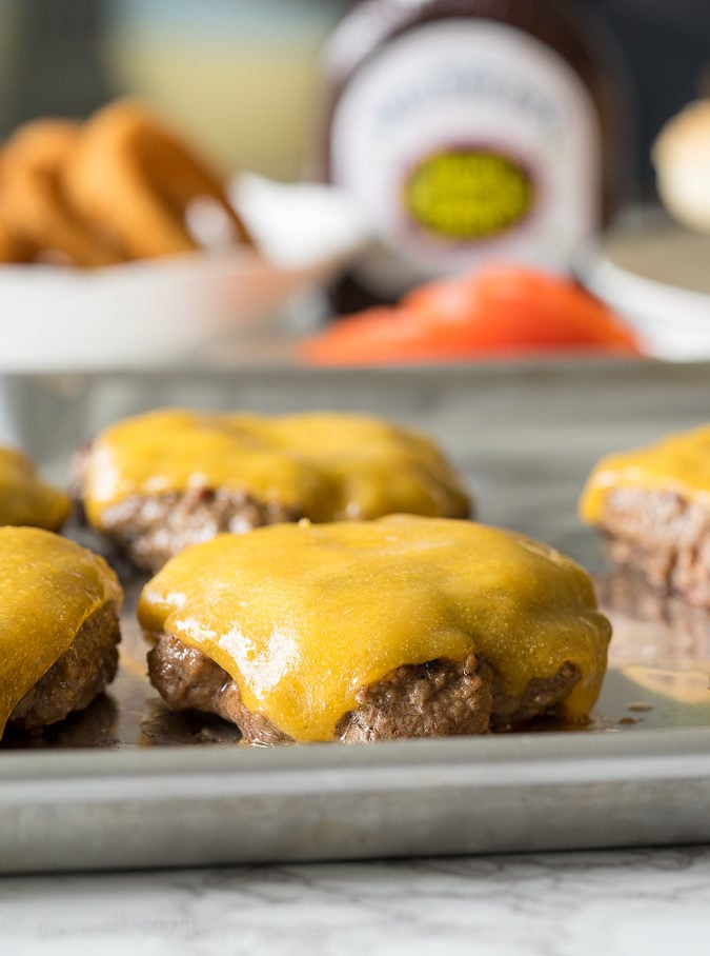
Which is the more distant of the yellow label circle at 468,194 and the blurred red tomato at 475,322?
The yellow label circle sits farther back.
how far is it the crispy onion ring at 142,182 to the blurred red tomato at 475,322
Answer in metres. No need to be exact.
Roughly 0.12 metres in a straight line.
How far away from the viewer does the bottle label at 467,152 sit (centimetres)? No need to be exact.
Its depth is about 81 centimetres.
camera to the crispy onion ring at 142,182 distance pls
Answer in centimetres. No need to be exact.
The crispy onion ring at 142,182 sits about 76 centimetres away.
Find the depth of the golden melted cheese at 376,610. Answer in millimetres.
Estimated at 465 millimetres.
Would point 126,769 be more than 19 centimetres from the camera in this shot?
Yes.
